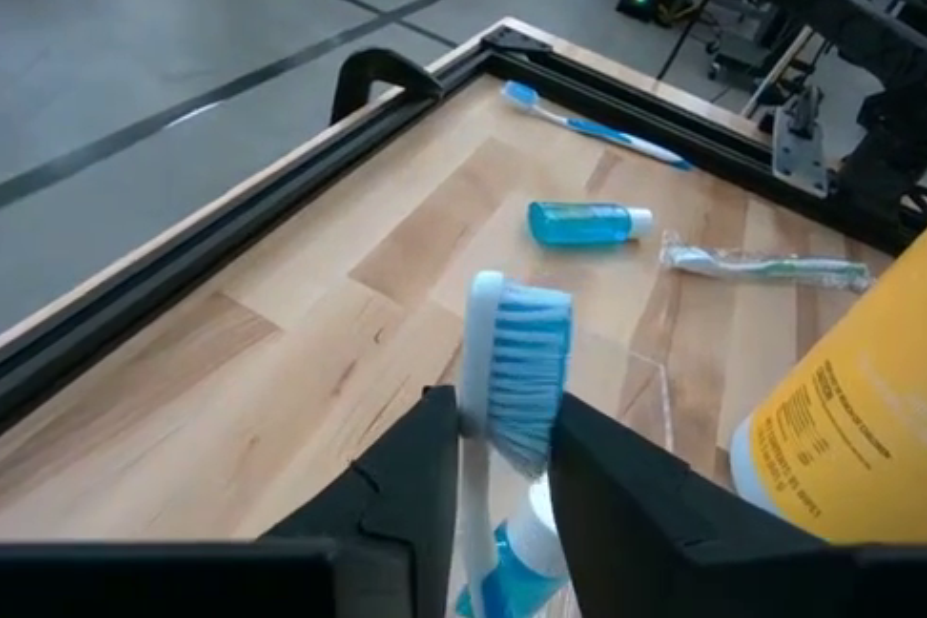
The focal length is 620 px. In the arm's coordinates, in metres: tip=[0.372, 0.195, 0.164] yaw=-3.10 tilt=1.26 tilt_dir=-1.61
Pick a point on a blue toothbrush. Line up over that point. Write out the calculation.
Blue toothbrush: at (521, 363)
Spot straight below the gripper: (503, 415)
Gap right in the image: about -0.001 m
Gap up in the image: about 0.000 m
Image right, in the arm's axes = (cos(yaw), sin(yaw)) = (cos(-3.10), sin(-3.10)) = (-0.999, -0.042)
Image up, in the arm's axes = (-sin(yaw), cos(yaw)) = (0.042, -0.999)
Move = gap right * image right + gap up * image up = -0.001 * (-0.999, -0.042) + 0.000 * (0.042, -0.999) = (0.001, 0.000) m
Target = tip + move = (0.372, 0.195) + (0.001, 0.000) = (0.373, 0.195) m
Length of the move = sqrt(0.001^2 + 0.000^2) = 0.001 m
Lined up already (within 0.02 m)? 0.001 < 0.02, so yes
